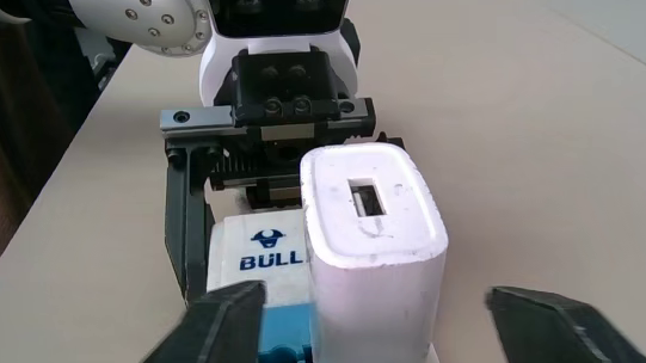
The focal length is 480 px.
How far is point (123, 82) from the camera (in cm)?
41.9
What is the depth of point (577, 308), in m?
0.079
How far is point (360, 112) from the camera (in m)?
0.181
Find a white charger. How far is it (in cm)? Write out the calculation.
Position in the image: (370, 290)
Opposite edges: (311, 285), (442, 276)
Apparent span = sqrt((442 - 311)^2 + (285 - 276)^2) = 131 px
Physical span: about 2.7 cm
Distance from the camera = focal length * physical span / apparent span = 480 * 2.7 / 131 = 9.9 cm
